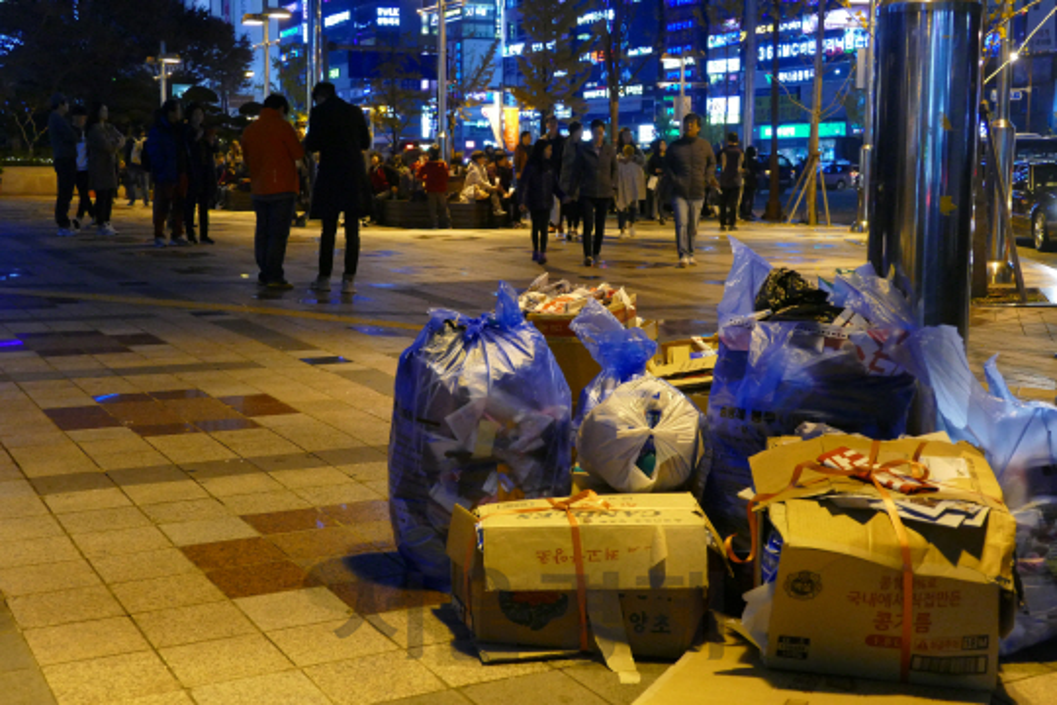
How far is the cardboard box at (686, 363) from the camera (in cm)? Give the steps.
Edges: (648, 362), (716, 362)
True span ≈ 27.8 cm
Span in pixels = 716 − 648 = 68 px
Focal length ≈ 1190 px
Distance = focal length × true span ÷ span in pixels = 1190 × 27.8 ÷ 68 = 486.5 cm
